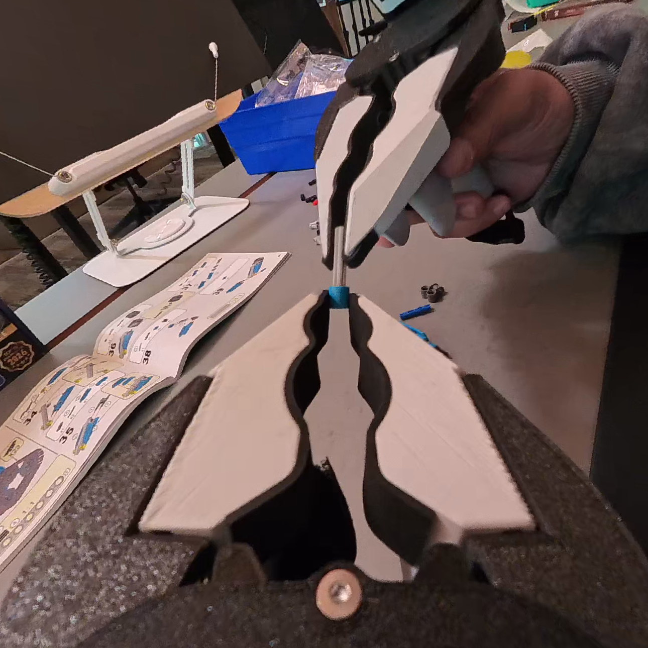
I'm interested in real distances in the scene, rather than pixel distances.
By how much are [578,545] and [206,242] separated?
1.797 ft

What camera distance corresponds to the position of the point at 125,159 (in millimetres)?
457

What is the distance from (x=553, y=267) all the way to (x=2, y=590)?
0.409 metres

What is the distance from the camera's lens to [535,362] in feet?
0.774

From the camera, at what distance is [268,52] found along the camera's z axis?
4.915ft

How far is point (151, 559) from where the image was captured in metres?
0.060

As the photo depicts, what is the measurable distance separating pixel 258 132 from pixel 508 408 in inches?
25.95

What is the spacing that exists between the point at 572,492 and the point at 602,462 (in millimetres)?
136

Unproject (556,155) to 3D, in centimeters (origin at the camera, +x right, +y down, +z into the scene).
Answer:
(13.7, -9.9, 23.3)

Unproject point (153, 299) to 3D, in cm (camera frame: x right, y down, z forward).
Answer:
(-18.2, -2.6, 44.7)

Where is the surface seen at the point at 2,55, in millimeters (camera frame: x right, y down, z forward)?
(-310, -260, 415)

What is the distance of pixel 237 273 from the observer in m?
0.446

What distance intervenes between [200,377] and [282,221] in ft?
1.488

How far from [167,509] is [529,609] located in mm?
54

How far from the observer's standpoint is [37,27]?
0.431m

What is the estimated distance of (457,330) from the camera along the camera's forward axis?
27.8cm

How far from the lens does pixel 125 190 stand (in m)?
3.750

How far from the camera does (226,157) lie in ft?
8.287
